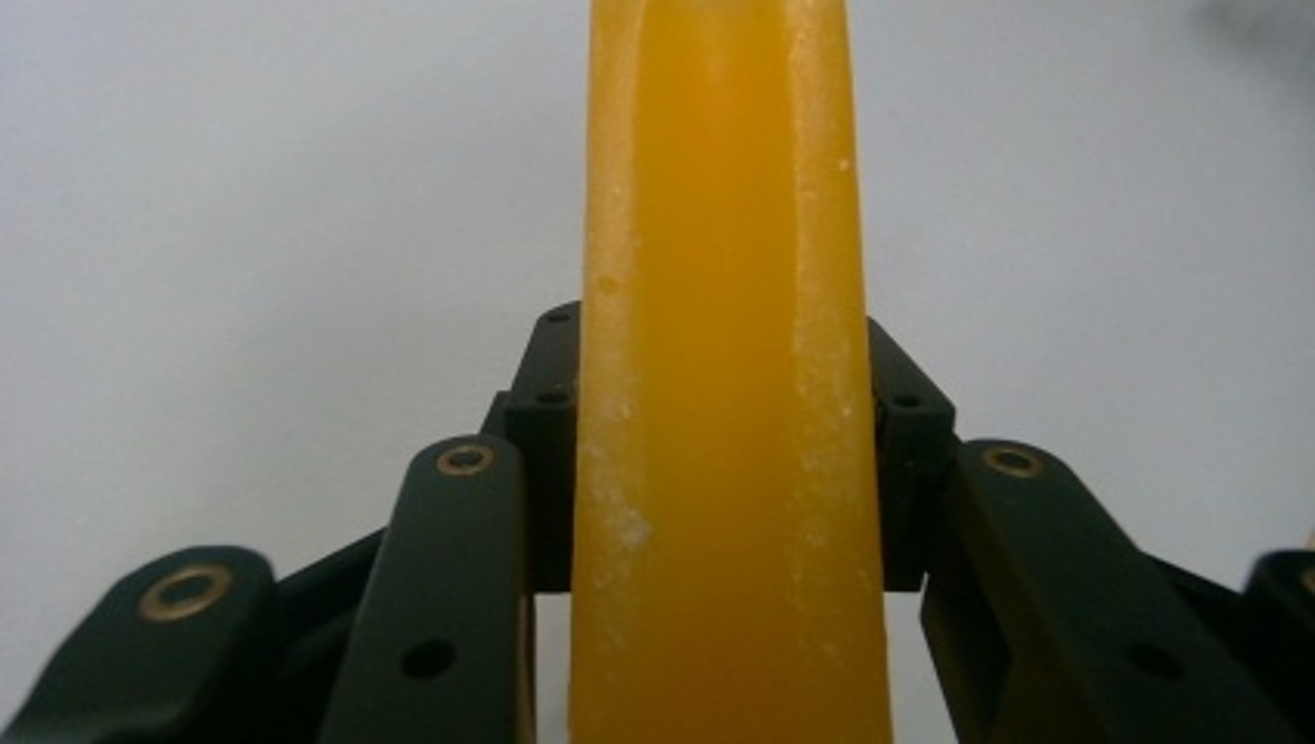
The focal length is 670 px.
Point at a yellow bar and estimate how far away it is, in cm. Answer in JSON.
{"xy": [727, 633], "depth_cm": 6.8}
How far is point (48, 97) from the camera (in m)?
0.196
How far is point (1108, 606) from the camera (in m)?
0.056
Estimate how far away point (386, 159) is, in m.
0.200
